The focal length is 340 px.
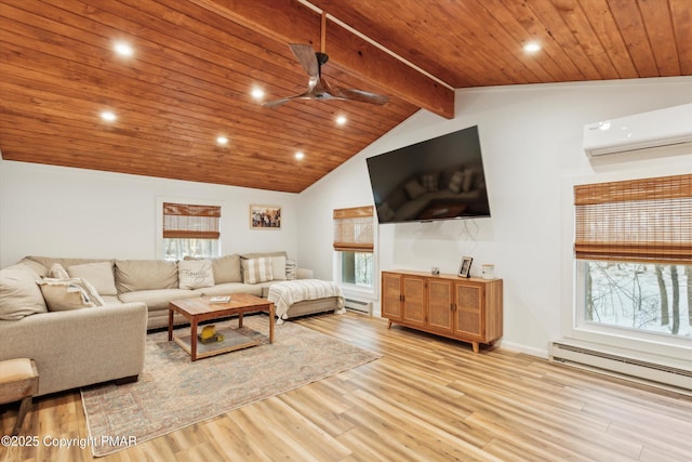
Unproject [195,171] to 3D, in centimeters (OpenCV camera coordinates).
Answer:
(-237, -93, 542)

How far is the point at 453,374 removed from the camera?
312cm

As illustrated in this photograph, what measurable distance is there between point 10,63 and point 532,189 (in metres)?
4.89

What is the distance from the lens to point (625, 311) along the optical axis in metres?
3.19

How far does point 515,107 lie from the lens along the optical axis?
383cm

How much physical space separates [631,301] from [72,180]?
6.72 m

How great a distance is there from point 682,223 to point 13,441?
4907 millimetres

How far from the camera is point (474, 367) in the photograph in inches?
130

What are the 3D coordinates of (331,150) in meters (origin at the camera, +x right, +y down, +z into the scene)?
(-0.23, -1.28, 5.50)

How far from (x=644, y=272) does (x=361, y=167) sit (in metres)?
3.80

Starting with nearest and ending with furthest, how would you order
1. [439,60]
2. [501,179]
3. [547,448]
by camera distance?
1. [547,448]
2. [439,60]
3. [501,179]

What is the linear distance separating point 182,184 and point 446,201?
421cm

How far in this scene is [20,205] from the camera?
4.42 meters

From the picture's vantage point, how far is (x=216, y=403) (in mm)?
2572

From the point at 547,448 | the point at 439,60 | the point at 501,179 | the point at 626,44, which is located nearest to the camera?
the point at 547,448

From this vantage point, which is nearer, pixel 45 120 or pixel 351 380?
pixel 351 380

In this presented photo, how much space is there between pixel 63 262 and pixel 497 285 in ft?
17.8

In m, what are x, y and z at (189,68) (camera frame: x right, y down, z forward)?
(-1.44, -1.50, 3.18)

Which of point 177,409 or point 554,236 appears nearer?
point 177,409

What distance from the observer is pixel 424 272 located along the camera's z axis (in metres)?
4.64

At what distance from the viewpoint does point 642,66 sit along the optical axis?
277 cm

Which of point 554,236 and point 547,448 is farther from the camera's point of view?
point 554,236

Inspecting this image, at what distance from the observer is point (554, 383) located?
2945mm
